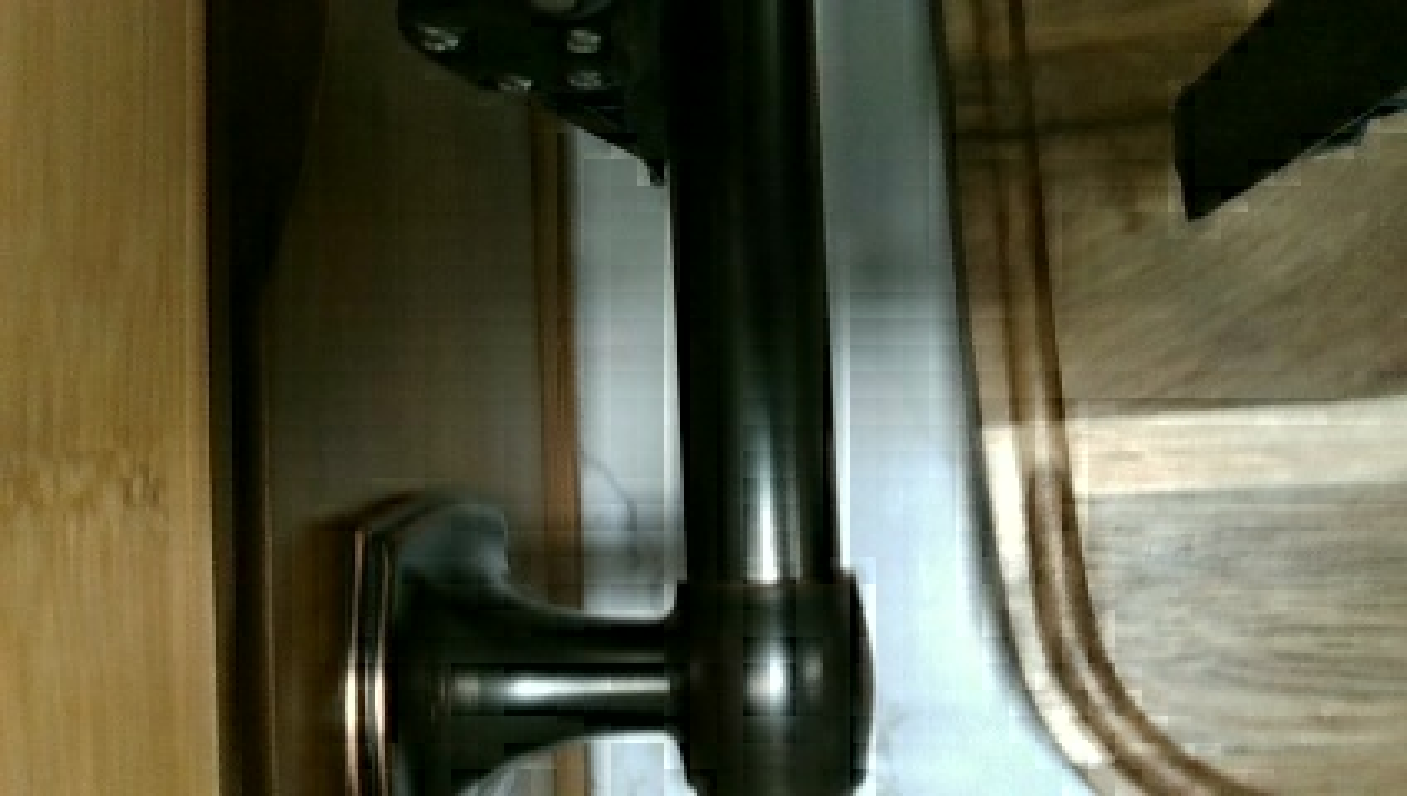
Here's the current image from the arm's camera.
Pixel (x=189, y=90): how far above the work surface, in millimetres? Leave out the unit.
126
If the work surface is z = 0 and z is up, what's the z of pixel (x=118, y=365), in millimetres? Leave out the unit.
126
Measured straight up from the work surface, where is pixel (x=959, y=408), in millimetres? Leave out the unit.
0
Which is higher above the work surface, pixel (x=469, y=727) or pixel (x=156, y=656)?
pixel (x=156, y=656)
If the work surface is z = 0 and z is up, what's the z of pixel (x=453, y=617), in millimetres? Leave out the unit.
89
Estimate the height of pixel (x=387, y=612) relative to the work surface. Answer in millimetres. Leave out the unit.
97
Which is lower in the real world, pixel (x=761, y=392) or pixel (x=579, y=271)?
pixel (x=579, y=271)
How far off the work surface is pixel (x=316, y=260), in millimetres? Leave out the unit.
104
